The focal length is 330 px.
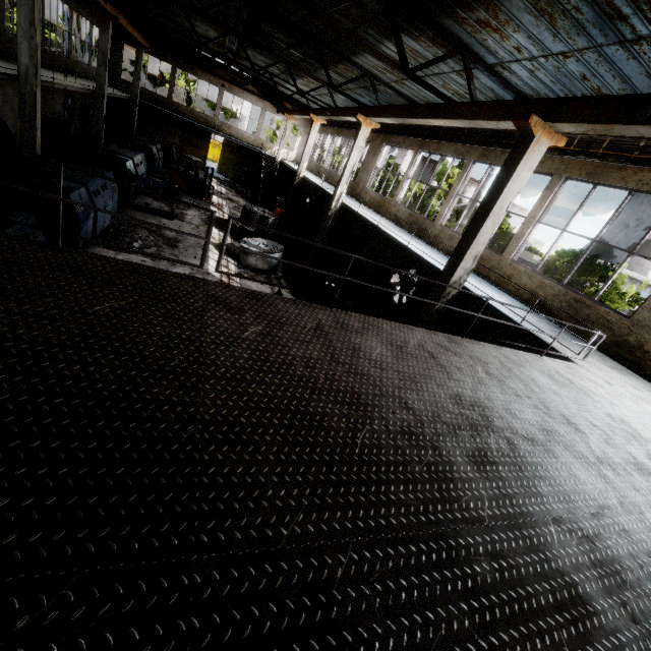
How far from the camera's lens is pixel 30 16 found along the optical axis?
1060 centimetres

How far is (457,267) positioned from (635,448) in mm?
5423

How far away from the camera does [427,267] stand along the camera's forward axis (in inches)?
403

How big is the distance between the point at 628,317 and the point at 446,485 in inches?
329

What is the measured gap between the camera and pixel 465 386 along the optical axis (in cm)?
334

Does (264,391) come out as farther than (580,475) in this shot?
No

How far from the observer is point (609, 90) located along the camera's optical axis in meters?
8.09

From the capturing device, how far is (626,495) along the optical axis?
269cm

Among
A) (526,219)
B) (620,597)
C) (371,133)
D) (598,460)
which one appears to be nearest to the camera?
(620,597)

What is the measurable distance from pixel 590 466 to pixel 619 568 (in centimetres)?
111

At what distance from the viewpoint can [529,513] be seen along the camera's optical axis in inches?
81.7

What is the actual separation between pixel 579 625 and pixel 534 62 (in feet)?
37.7

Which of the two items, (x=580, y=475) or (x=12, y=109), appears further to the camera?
(x=12, y=109)

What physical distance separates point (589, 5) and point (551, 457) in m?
8.19

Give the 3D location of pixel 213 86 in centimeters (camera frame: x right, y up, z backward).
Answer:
(-2428, 5153, -7031)

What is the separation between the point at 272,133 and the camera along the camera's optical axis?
56812 millimetres

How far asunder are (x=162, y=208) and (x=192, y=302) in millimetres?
18428

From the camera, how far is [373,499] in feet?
5.63

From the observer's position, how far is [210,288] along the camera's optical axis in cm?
307

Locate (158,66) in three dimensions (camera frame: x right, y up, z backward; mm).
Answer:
(-16081, 24878, -31281)

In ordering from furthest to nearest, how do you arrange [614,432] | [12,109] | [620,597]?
[12,109] > [614,432] > [620,597]

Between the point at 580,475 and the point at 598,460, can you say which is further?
the point at 598,460

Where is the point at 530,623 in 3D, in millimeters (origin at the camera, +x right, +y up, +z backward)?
(922, -1338, -1464)
